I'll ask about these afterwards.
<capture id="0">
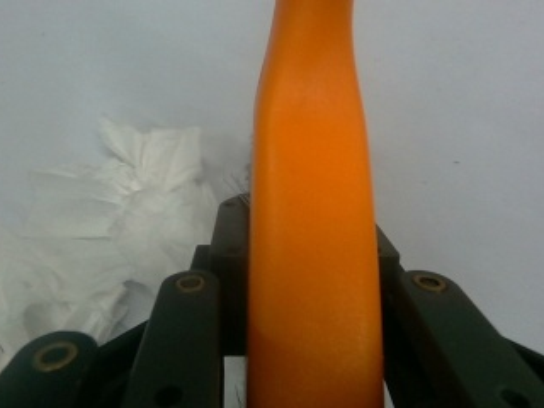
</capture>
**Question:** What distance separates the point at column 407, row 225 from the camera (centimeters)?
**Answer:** 14.6cm

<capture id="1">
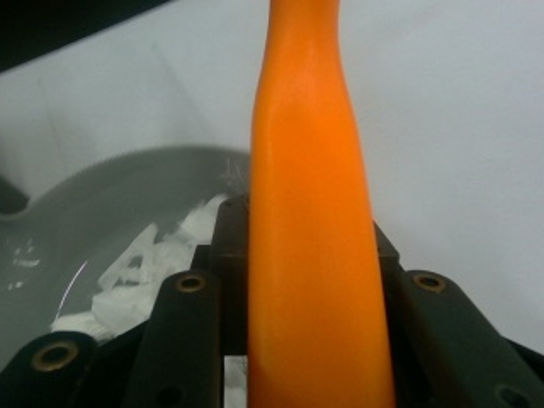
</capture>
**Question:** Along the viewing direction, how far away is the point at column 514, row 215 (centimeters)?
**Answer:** 18.1cm

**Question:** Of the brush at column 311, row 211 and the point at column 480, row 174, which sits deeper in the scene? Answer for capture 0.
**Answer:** The point at column 480, row 174

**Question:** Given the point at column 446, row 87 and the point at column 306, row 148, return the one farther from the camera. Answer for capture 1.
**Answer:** The point at column 446, row 87

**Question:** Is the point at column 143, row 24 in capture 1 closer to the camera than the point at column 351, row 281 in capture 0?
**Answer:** No

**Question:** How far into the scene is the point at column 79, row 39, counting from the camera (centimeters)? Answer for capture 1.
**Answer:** 31.4cm

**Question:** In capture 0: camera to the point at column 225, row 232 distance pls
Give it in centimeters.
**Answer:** 9.0cm

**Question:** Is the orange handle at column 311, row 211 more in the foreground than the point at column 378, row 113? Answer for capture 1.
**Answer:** Yes

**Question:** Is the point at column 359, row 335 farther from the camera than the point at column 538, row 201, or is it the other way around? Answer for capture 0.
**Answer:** The point at column 538, row 201

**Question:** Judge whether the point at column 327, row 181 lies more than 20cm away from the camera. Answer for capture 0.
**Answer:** No

